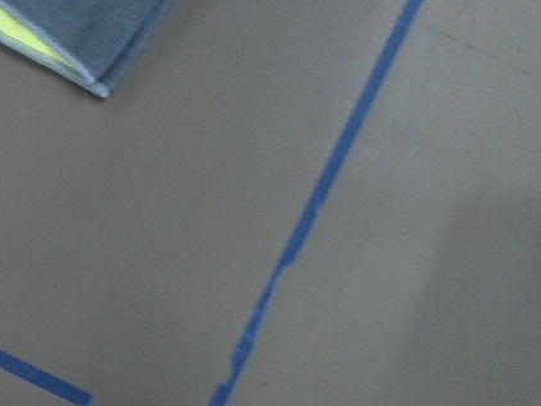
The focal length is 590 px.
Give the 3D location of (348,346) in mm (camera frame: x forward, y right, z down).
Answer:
(383, 50, 92)

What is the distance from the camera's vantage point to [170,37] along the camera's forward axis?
0.397 meters

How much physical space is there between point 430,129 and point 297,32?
0.367 feet

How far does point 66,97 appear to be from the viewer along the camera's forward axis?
1.258 feet

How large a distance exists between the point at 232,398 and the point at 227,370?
0.057 ft

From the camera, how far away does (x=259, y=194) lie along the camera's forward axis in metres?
0.389

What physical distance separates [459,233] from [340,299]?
9.2 centimetres

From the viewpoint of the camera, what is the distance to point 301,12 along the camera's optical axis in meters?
0.411

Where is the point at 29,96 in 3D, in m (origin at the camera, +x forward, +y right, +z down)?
(0.381, -0.159, -0.071)

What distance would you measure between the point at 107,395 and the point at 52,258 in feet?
0.304

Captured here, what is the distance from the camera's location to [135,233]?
377 millimetres

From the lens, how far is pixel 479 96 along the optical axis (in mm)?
416

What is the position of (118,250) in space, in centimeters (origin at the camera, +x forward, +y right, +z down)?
(37.4, -9.8, 3.1)

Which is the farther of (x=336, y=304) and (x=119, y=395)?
(x=336, y=304)

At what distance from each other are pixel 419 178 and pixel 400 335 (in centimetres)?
10.4

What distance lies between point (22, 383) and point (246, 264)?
0.159 metres

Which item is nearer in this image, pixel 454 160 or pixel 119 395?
pixel 119 395

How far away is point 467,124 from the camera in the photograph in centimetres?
41.2

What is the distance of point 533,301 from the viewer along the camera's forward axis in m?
0.401

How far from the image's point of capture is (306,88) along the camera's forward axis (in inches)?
15.87
